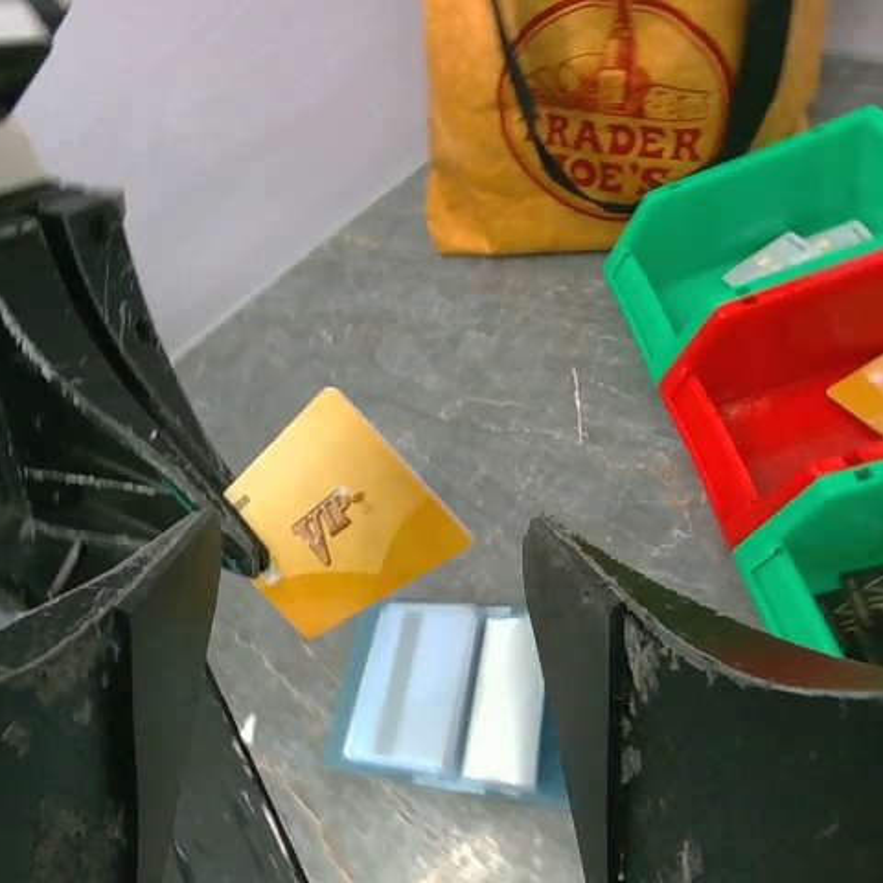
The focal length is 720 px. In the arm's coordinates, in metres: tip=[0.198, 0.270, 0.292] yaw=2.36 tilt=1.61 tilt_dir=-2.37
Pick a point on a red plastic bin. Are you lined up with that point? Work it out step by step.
Red plastic bin: at (753, 412)
Going straight down, the gripper lands at: (601, 833)
Error right in the image ≈ 0.139 m
Error up in the image ≈ 0.213 m
Image right, in the arm's axes = (cos(yaw), sin(yaw)) = (cos(2.36), sin(2.36)) = (-0.710, 0.704)
Image up, in the arm's axes = (-sin(yaw), cos(yaw)) = (-0.704, -0.710)
Move = error right × image right + error up × image up = 0.139 × (-0.710, 0.704) + 0.213 × (-0.704, -0.710) = (-0.249, -0.053) m
Target = tip + move = (0.198, 0.270) + (-0.249, -0.053) = (-0.051, 0.217) m
Length of the move = √((-0.249)² + (-0.053)²) = 0.255 m
Lined up (within 0.02 m)? 0.255 ≥ 0.02, so no
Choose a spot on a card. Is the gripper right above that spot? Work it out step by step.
Card: at (352, 525)
Going straight down, the gripper lands at: (601, 833)
Error right in the image ≈ -0.022 m
Error up in the image ≈ 0.032 m
Image right, in the arm's axes = (cos(yaw), sin(yaw)) = (cos(2.36), sin(2.36)) = (-0.710, 0.704)
Image up, in the arm's axes = (-sin(yaw), cos(yaw)) = (-0.704, -0.710)
Move = error right × image right + error up × image up = -0.022 × (-0.710, 0.704) + 0.032 × (-0.704, -0.710) = (-0.007, -0.038) m
Target = tip + move = (0.198, 0.270) + (-0.007, -0.038) = (0.191, 0.232) m
Length of the move = √((-0.007)² + (-0.038)²) = 0.039 m
Lined up (within 0.02 m)? 0.039 ≥ 0.02, so no
